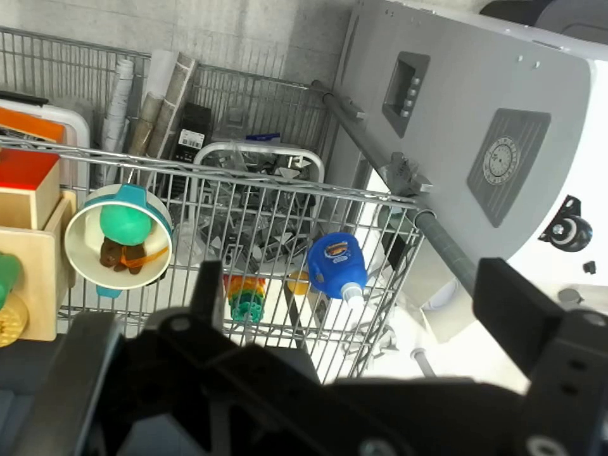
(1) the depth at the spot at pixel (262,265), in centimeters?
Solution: Estimated at 117.8 cm.
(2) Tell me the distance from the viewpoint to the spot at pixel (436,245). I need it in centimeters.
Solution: Somewhere near 59.5 cm.
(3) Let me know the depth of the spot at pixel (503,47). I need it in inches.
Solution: The depth is 22.0 in.
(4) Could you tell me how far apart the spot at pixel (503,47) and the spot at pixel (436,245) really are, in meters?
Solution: They're about 0.244 m apart.
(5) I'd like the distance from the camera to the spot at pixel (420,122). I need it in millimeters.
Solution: 733 mm from the camera.
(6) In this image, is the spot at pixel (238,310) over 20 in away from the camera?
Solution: Yes.
